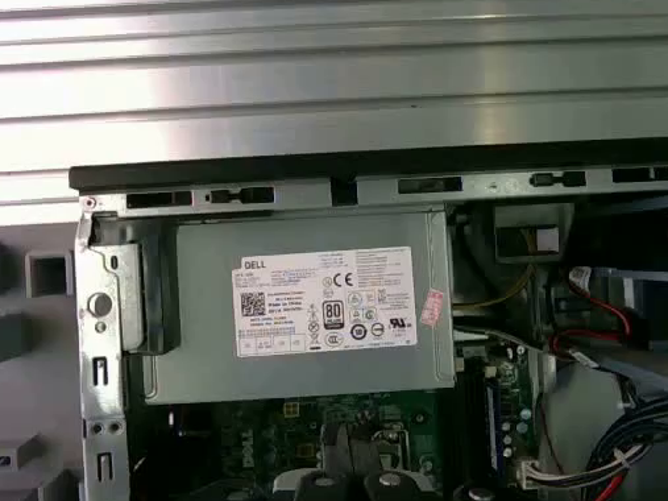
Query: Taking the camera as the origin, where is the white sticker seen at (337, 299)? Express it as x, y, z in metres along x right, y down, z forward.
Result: [0.010, 0.025, 0.224]
